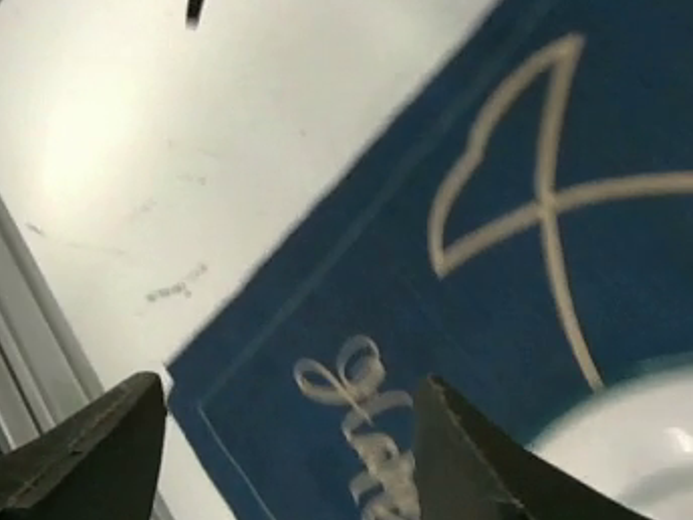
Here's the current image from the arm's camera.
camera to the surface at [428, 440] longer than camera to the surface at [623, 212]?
nope

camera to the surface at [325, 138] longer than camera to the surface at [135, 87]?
nope

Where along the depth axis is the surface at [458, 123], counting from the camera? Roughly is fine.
32 cm

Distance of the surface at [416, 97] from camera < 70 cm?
yep

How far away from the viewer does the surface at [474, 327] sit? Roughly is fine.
30 cm

